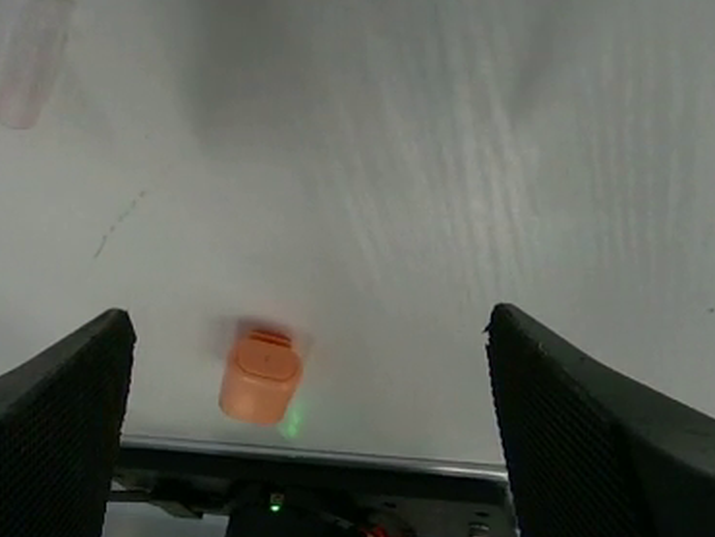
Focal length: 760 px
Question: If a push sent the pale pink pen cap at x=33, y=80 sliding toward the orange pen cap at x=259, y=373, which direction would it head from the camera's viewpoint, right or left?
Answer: right

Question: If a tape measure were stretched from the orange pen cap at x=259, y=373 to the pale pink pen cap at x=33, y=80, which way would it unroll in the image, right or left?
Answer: left

